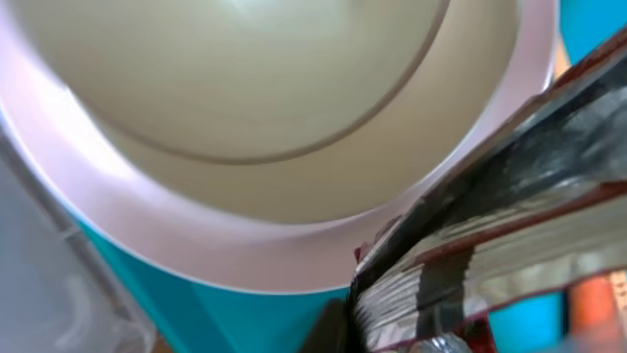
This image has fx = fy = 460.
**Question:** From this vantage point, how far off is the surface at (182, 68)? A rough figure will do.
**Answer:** 7 inches

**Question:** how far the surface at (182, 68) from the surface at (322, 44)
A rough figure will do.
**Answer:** 2 inches

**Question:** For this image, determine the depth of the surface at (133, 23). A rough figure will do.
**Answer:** 6 inches

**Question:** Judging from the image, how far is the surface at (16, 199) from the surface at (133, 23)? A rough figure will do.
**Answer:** 4 inches

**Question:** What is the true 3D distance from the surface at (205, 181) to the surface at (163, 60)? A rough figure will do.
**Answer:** 2 inches

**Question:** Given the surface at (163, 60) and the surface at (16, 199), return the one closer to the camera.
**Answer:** The surface at (163, 60)

